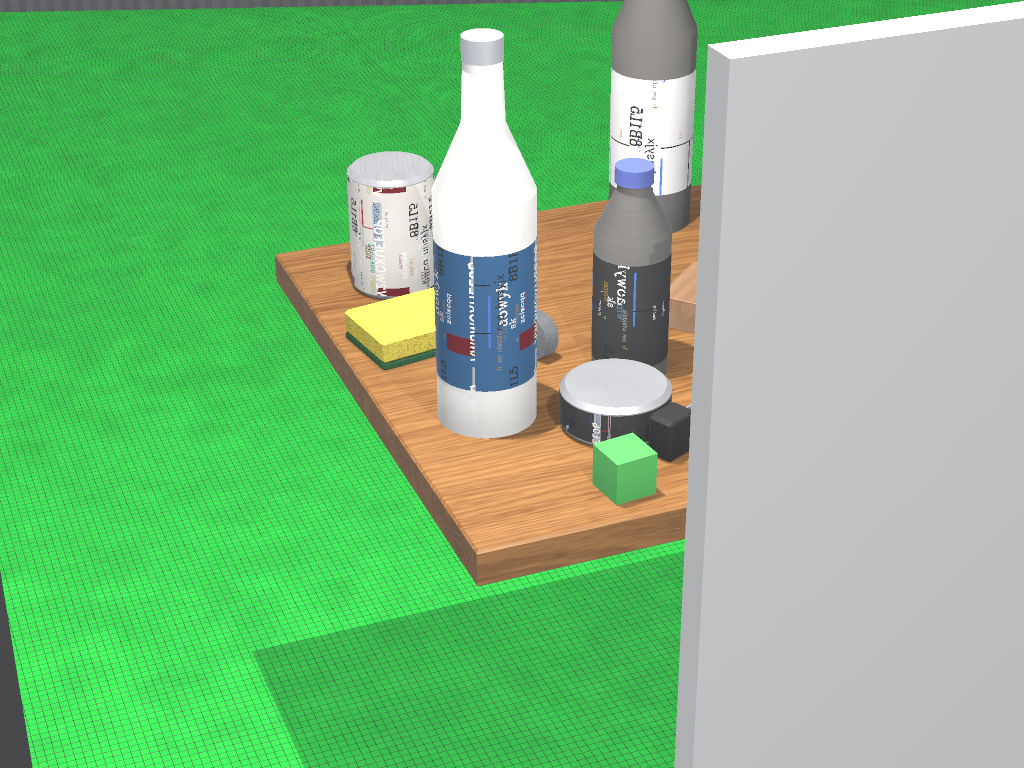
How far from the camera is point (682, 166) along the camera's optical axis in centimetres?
171.4

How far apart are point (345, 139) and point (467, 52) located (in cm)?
234.1

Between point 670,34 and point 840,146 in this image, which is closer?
point 840,146

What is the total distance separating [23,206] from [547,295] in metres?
1.941

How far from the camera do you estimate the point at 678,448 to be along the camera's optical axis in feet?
4.529

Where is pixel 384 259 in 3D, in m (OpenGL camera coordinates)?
(-0.108, 0.106, -1.600)

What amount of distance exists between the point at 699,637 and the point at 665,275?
0.574 meters

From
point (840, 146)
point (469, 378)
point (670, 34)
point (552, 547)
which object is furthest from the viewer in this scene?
point (670, 34)

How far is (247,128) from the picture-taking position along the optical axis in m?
3.661

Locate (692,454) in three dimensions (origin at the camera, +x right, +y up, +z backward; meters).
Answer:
(0.085, -0.033, -0.886)

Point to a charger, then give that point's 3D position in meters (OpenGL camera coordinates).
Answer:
(670, 431), at (0.115, -0.035, -1.368)

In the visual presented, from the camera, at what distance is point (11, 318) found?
2947mm

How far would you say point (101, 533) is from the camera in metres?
2.410

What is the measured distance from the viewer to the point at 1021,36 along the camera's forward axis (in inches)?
32.53

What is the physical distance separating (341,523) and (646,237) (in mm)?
1091

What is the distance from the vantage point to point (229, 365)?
2.807 m

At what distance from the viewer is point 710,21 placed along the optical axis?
13.869 ft

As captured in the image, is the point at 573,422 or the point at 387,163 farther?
the point at 387,163

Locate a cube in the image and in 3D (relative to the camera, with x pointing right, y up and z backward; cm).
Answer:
(624, 468), at (7.9, -5.9, -132.0)
